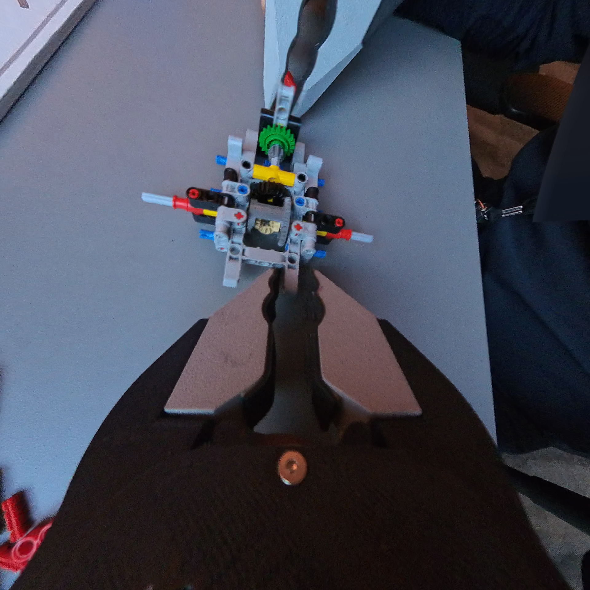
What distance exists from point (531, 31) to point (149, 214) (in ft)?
1.414

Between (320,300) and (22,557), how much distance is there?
150 mm

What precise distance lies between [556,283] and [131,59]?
14.55 inches

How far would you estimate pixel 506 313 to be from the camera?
248 mm

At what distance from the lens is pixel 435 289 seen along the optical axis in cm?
18.6

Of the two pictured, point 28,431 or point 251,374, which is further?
point 28,431

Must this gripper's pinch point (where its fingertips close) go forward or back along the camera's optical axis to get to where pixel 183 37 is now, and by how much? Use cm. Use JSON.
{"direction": "forward", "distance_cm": 2.6}

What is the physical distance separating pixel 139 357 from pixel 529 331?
323 millimetres

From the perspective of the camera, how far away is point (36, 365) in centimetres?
11.3

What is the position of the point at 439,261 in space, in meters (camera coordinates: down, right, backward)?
(-0.027, 0.113, -0.193)

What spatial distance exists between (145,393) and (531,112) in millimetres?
535

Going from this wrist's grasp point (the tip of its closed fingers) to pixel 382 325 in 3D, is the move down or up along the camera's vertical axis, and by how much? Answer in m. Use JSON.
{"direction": "down", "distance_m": 0.026}

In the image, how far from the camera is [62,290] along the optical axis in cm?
12.3

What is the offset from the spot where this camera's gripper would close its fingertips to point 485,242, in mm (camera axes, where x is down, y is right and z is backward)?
(-40, 201, -109)

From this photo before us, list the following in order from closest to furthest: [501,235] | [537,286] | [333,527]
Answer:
1. [333,527]
2. [537,286]
3. [501,235]

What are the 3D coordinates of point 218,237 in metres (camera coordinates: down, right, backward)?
(-0.029, -0.039, -0.126)

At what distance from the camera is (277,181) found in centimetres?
14.1

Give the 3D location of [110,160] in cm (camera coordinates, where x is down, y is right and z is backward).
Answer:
(-7.8, -10.7, -14.4)

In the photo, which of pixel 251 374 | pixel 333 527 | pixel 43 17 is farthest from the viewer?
pixel 43 17

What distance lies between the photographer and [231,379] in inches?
2.84

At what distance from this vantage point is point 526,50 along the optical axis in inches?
11.19

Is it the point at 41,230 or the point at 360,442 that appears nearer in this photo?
the point at 360,442

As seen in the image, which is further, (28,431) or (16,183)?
(16,183)

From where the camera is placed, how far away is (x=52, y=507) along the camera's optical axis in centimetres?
10.4

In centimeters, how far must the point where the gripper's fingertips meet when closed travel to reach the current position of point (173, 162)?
10.1

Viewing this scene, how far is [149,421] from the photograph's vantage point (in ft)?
0.202

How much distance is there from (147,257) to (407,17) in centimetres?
35.6
